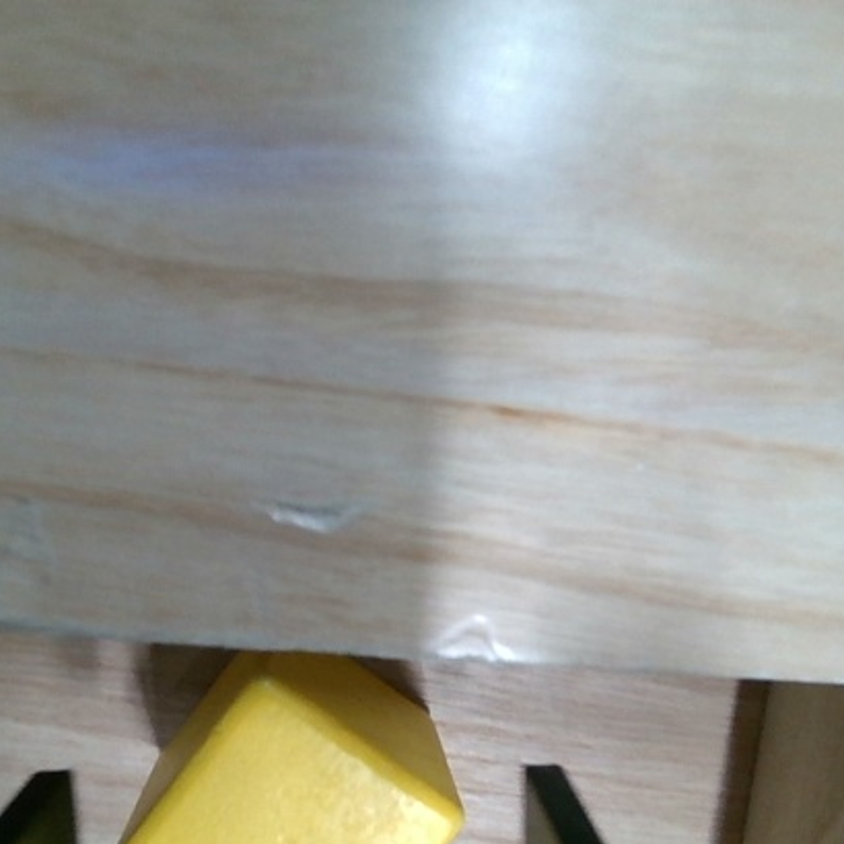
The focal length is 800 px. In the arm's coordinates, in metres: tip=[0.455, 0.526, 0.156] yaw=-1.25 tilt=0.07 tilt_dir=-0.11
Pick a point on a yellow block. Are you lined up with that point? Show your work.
Yellow block: pixel (299, 803)
Where the gripper would land: (300, 787)
Gap right in the image ~ 0.000 m
Gap up in the image ~ 0.002 m
Image right, in the arm's axes = (cos(yaw), sin(yaw)) = (cos(-1.25), sin(-1.25)) = (0.315, -0.949)
Image up, in the arm's axes = (-sin(yaw), cos(yaw)) = (0.949, 0.315)
Move = gap right * image right + gap up * image up = 0.000 * (0.315, -0.949) + 0.002 * (0.949, 0.315) = (0.002, 0.001) m
Target = tip + move = (0.455, 0.526) + (0.002, 0.001) = (0.457, 0.527) m
Distance to move = sqrt(0.002**2 + 0.001**2) = 0.002 m
Lined up (within 0.02 m)? 0.002 < 0.02, so yes
